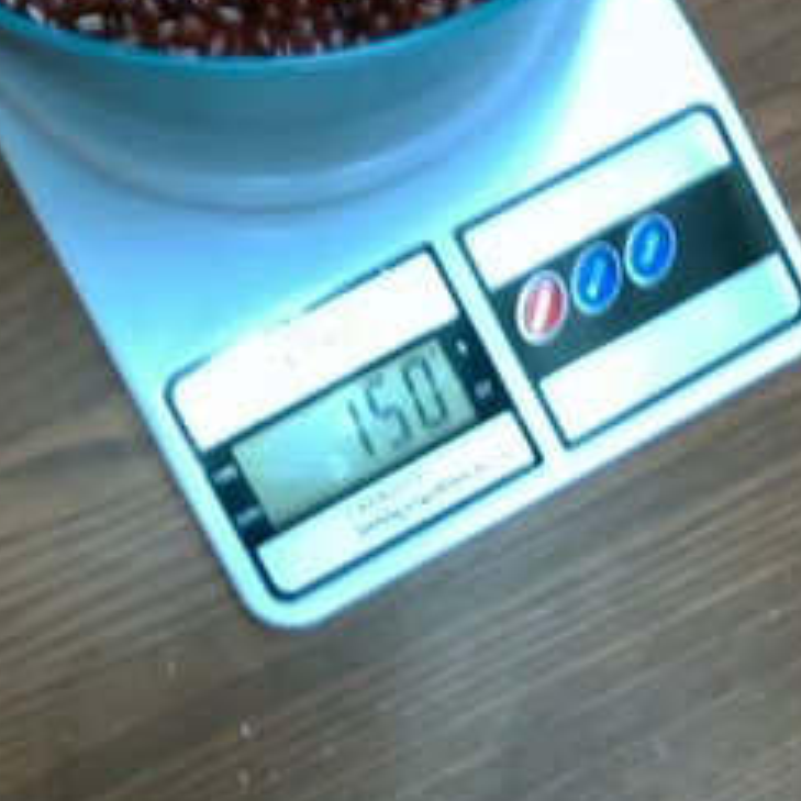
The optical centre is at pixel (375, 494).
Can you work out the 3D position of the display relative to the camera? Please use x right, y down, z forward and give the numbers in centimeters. (0.5, -1.9, 23.7)
